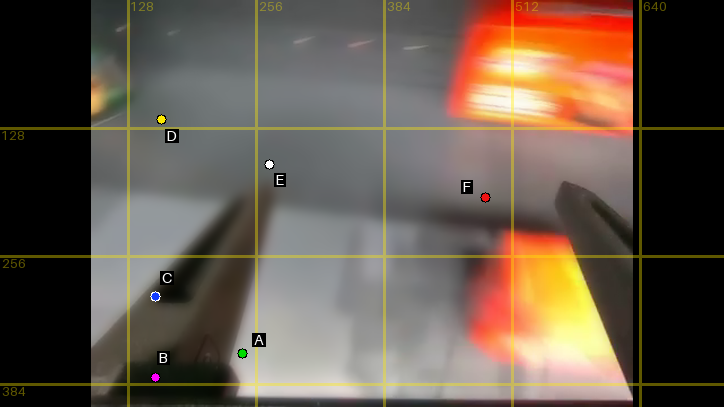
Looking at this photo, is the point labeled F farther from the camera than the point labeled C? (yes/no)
Yes

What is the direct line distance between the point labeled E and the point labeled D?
Approximately 0.128 m

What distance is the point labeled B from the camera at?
Approximately 0.063 m

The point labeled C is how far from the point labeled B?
Approximately 0.020 m

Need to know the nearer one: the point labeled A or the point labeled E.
The point labeled A

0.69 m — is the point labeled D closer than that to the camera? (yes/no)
Yes

